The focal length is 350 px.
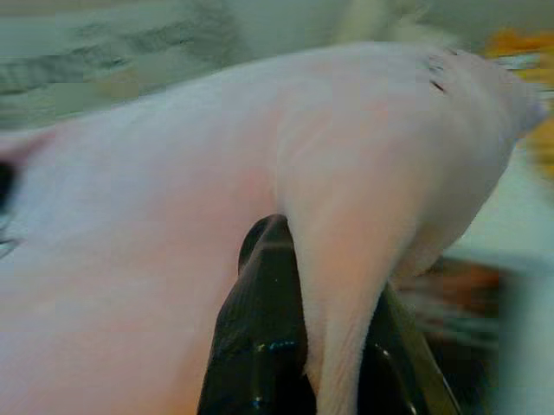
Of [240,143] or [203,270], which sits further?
[240,143]

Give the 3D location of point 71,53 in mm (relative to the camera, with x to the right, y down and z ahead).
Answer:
(-504, -369, 868)

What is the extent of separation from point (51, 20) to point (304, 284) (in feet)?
3.496

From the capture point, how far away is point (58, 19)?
2.826 ft

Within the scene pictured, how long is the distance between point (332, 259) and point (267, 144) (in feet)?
0.213

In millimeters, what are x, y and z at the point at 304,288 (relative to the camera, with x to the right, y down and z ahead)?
(5, 15, 61)

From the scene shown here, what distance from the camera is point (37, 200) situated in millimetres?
159

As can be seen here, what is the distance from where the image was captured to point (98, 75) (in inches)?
35.50

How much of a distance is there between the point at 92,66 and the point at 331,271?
1024 mm

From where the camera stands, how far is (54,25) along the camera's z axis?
856 mm

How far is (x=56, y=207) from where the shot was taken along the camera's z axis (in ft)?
0.508

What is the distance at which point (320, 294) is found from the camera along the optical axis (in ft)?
0.197

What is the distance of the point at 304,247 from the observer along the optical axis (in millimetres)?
66

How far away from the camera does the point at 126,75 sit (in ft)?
3.142

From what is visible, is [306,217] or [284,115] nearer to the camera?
[306,217]

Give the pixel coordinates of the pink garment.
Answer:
[346,172]

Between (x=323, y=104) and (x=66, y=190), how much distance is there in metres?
0.120

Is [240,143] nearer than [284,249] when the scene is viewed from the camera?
No
